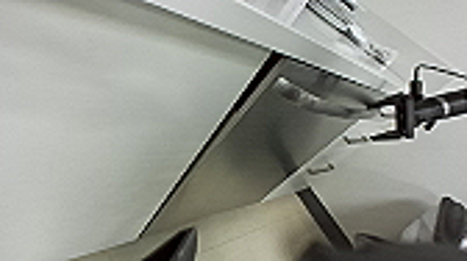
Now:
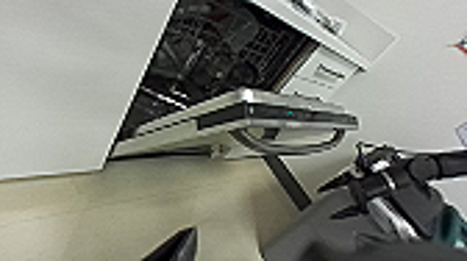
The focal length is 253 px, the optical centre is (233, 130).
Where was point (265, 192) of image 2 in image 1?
[302, 236]
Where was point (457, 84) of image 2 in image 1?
out of view
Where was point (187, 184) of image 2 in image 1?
[223, 236]
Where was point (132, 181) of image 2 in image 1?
hidden
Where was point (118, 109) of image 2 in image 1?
[164, 187]
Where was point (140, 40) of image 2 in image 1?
[201, 125]
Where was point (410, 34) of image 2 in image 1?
out of view
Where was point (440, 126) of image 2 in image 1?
out of view
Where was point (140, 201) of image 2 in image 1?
out of view
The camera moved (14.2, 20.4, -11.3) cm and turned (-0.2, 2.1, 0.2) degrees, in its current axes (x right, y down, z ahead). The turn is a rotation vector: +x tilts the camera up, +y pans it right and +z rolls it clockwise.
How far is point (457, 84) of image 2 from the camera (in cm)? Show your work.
In image 1: out of view, so can't triangulate
Depth by eye ≈ 113.7 cm
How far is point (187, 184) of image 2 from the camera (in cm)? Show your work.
In image 1: (223, 236)
Lens distortion: small
With the camera's turn undone = (223, 236) rotated by (0.2, -2.1, -0.2) degrees = (214, 235)
Shift in y = 235 - 184 = 51 px
Pixels from centre = 235 - 130 = 105 px
Depth = (focal length * move down - pixels from centre * move ahead) / shift = (253 * 20.4 - 105 * (-11.3)) / 51 = (5161.2 - (-1186.5)) / 51 = 6347.7 / 51 = 124.5 cm
